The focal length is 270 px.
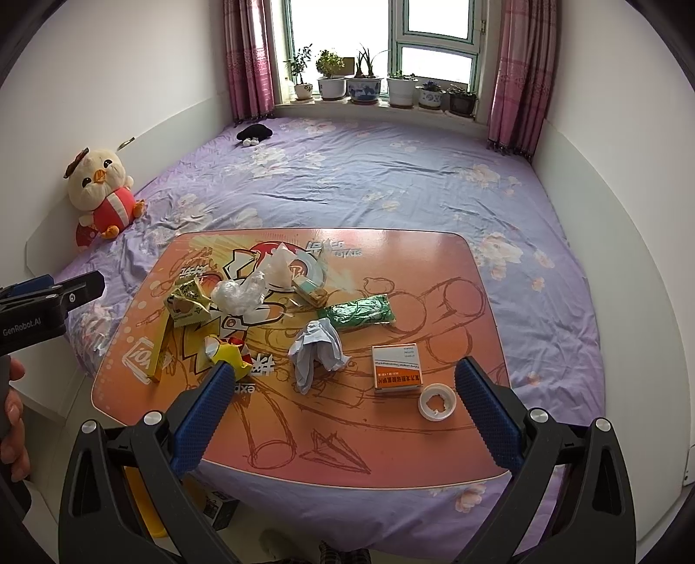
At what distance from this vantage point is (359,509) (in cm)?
33.7

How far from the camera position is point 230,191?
1.046 metres

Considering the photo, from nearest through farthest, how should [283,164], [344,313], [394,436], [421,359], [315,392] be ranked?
[394,436], [315,392], [421,359], [344,313], [283,164]

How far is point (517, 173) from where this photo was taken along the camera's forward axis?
1.119m

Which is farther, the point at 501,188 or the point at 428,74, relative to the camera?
the point at 428,74

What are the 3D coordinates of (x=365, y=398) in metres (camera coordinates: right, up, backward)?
(0.019, -0.116, -0.258)

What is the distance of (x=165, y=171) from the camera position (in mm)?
1237

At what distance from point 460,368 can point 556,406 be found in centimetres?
57.6

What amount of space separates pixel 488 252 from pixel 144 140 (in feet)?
5.817

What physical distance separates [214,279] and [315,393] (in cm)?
24.3

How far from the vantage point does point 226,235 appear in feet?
1.500

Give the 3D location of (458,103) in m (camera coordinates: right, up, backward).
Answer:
(0.681, 1.126, -1.255)

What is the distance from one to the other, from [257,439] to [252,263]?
0.265 metres

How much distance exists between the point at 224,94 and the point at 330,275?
6.288 feet

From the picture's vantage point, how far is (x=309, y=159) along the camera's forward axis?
1212mm

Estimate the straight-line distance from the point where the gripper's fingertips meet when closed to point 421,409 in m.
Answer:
0.158

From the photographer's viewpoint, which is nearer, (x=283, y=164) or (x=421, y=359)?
(x=421, y=359)

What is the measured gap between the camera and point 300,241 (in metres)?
0.434

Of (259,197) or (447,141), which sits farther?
(447,141)

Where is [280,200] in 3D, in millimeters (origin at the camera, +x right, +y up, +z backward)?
(-256, 328, -969)

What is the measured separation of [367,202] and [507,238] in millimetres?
527

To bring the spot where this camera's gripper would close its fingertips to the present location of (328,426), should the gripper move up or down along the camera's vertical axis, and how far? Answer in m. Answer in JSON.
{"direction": "down", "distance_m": 0.103}

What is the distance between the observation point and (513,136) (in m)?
1.178

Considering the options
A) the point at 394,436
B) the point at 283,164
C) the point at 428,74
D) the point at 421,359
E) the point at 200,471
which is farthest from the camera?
the point at 428,74

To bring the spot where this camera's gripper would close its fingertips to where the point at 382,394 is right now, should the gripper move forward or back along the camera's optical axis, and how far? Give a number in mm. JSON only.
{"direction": "forward", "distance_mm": 130}

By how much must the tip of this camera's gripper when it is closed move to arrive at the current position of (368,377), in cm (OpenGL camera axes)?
(2.1, -6.1, -14.5)

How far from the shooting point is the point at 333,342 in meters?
0.249
